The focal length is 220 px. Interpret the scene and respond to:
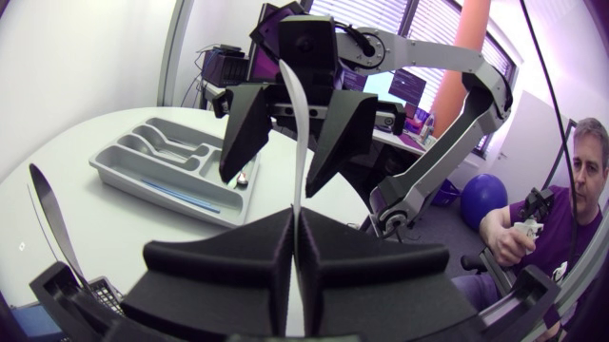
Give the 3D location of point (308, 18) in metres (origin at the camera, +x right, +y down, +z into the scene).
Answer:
(0.010, -0.107, 0.145)

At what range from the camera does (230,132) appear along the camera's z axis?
135mm

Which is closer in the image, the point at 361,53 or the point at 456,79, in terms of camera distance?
the point at 361,53

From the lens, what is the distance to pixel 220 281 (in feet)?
0.13

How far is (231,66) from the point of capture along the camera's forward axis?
45.64 inches

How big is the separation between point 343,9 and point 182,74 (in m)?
1.75

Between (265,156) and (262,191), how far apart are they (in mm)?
173

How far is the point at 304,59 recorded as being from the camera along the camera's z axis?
0.16 metres

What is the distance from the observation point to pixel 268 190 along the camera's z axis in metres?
0.51

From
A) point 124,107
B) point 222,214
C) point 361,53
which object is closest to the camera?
point 361,53

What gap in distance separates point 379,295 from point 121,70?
1.05 m

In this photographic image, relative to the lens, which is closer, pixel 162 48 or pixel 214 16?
pixel 162 48

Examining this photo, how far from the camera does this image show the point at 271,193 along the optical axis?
505mm

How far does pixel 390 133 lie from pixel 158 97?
59.59 inches

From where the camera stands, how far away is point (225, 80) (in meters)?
1.18

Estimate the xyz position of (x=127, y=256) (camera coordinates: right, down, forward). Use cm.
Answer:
(-26.4, 16.1, 23.4)

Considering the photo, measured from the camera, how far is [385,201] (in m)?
0.34
